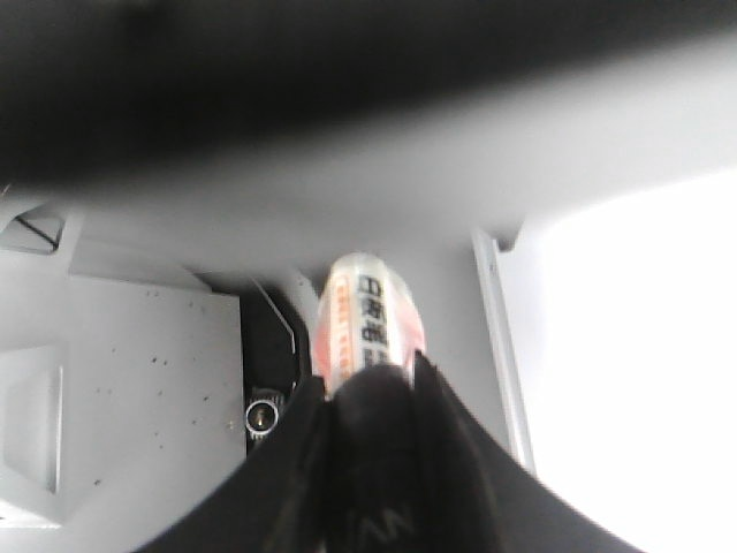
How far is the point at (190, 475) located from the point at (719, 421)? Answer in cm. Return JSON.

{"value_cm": 58.8}

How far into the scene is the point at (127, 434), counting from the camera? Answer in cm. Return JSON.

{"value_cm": 59.0}

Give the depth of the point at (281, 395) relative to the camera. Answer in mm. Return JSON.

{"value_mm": 917}

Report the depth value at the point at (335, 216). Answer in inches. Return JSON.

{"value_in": 8.2}

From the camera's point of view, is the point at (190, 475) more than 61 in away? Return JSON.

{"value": false}

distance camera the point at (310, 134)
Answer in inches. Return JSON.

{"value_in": 7.4}

